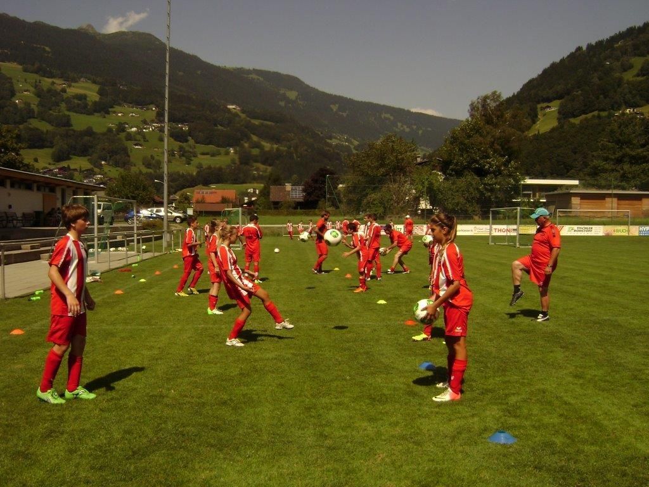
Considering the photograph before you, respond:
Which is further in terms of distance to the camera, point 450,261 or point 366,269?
point 366,269

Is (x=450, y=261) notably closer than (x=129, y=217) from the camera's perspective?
Yes

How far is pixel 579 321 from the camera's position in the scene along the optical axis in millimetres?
10742

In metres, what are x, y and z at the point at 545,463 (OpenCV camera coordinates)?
(1.84, 1.83, 4.70)

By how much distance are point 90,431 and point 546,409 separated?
4.61m

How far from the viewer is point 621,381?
689 cm

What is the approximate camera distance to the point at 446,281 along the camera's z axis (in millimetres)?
6242

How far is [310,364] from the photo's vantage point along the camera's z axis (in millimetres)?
7773

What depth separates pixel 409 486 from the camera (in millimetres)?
4320

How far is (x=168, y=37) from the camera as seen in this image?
1415 inches

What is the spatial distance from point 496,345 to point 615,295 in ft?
21.9

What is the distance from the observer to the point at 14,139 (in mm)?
58781

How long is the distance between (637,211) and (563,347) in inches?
1940

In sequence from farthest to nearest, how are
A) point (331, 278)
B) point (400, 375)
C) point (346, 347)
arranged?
point (331, 278)
point (346, 347)
point (400, 375)

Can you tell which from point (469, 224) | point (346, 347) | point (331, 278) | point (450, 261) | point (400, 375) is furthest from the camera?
point (469, 224)

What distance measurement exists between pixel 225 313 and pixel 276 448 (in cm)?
720

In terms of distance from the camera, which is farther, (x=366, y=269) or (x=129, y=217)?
(x=129, y=217)

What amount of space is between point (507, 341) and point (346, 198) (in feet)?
135

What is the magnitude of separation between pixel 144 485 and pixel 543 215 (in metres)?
8.95

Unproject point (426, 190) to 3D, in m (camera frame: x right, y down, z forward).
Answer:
(8.89, -4.62, 49.25)

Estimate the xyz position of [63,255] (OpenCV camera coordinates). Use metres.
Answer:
(-2.78, 0.12, 5.98)

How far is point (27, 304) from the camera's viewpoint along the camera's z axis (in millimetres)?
13016

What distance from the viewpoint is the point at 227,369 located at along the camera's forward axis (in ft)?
24.8
